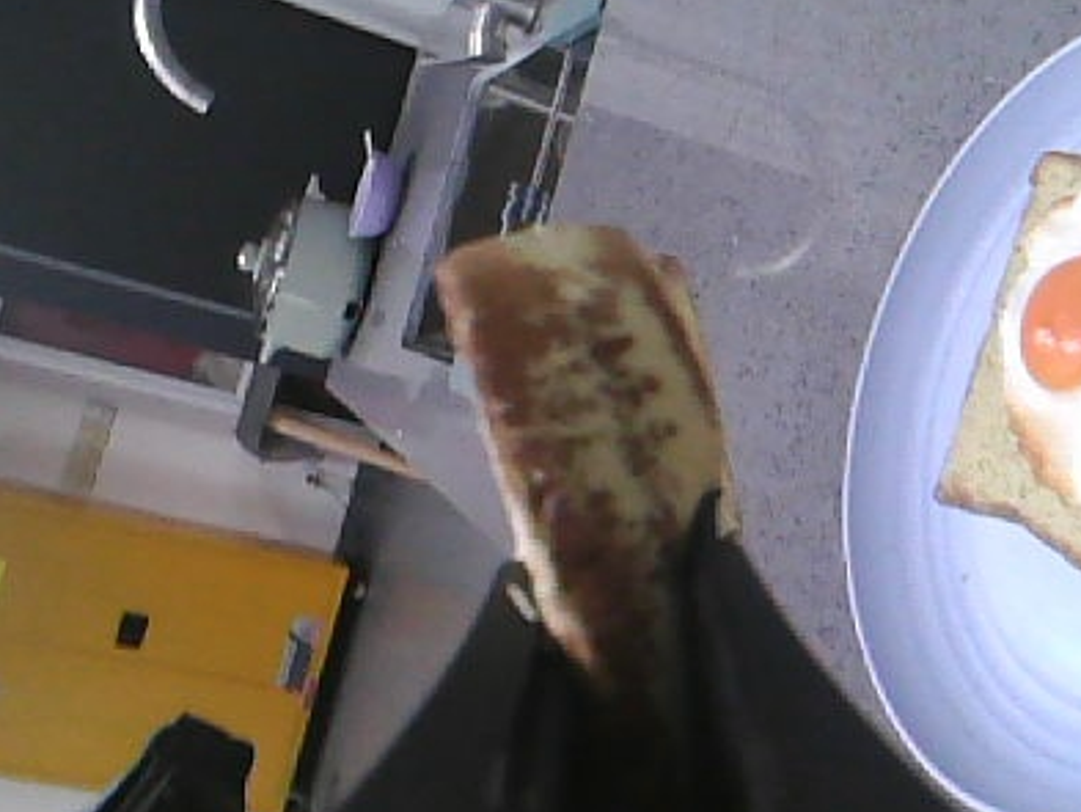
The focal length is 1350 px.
Sanity check: how long is the bread at [570, 326] really? Tell me briefly.
Taking its longest dimension, the bread at [570, 326] measures about 4 cm.
Along the viewing direction, how far away is the plate at [1065, 703]? Tell me briefly.
The distance between the lens and the plate at [1065, 703] is 37 cm.
What is the Euclidean distance between the bread at [570, 326] and the plate at [1065, 703]? Tell me briefly.
The real-world distance between the bread at [570, 326] and the plate at [1065, 703] is approximately 32 cm.
